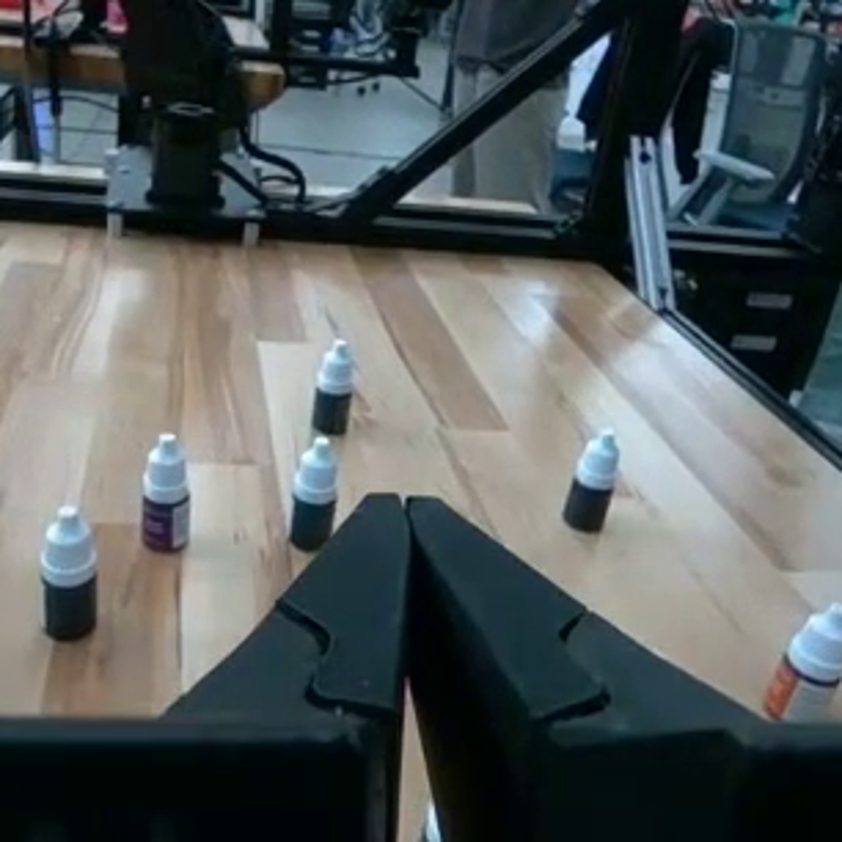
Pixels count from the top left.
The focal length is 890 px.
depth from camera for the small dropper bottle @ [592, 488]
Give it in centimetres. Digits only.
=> 40.2
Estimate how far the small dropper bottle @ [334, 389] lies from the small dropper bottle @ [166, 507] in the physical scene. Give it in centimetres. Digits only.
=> 12.7
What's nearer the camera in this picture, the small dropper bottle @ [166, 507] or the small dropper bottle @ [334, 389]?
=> small dropper bottle @ [166, 507]
